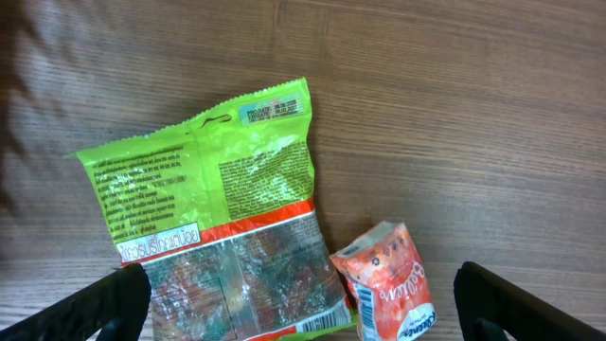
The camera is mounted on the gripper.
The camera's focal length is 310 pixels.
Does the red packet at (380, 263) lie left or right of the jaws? My answer: right.
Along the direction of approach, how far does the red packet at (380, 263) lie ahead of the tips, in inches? Roughly 2.8 in.
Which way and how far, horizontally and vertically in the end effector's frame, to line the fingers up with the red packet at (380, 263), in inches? Shift 1.8 in to the right and 2.3 in down.
